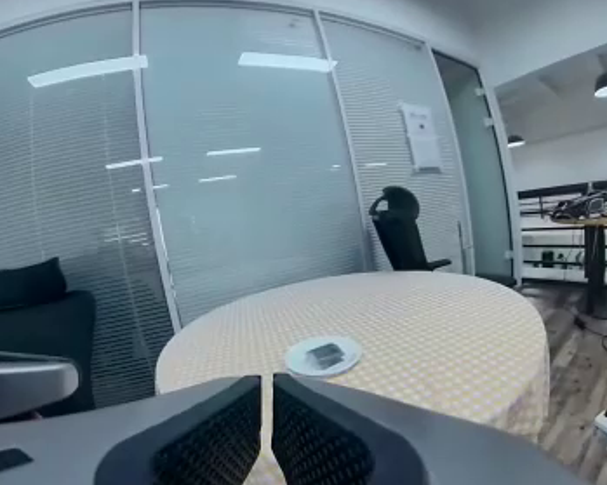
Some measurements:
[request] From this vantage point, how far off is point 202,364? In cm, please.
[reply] 52.4 centimeters
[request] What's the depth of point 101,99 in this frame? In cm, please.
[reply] 90.9 centimeters
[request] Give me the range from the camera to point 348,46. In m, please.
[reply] 1.507 meters
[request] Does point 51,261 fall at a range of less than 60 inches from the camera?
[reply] yes
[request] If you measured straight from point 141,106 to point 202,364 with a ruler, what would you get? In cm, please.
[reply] 113.6 centimeters
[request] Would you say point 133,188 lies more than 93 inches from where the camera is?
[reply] no
